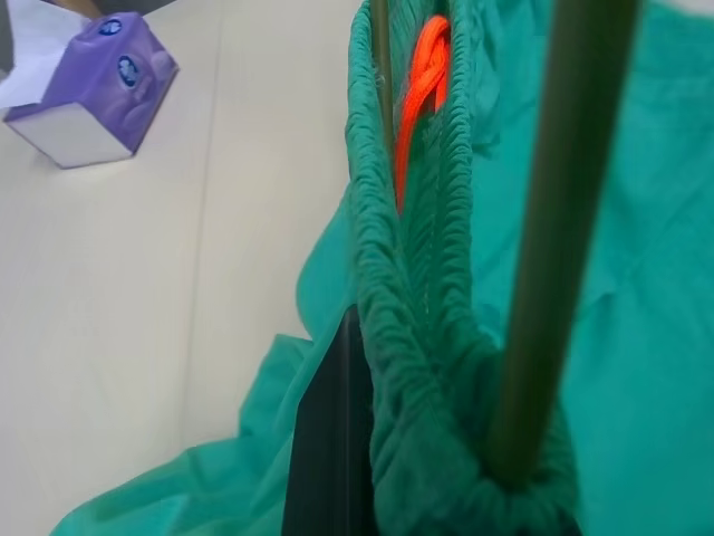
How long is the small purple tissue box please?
0.15 m.
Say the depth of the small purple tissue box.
0.37 m.
